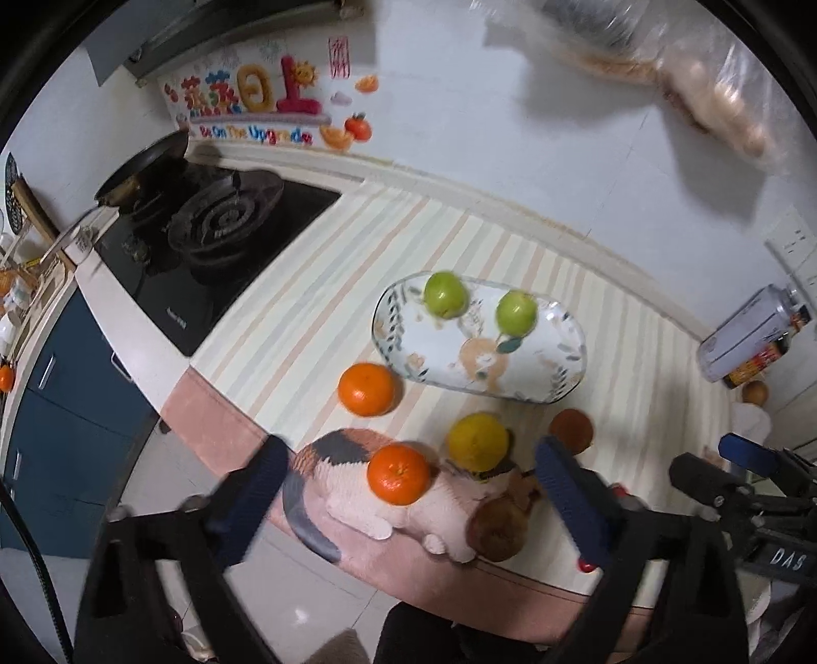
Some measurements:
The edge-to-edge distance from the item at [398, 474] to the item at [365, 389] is 0.04 metres.
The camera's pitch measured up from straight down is 29 deg.
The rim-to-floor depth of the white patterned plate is 0.02 metres.
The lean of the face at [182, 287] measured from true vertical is 90 deg.
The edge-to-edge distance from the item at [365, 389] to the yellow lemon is 0.07 metres.
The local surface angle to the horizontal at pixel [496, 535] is 7 deg.
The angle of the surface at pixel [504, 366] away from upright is 87 deg.
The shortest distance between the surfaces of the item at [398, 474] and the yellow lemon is 0.02 metres.
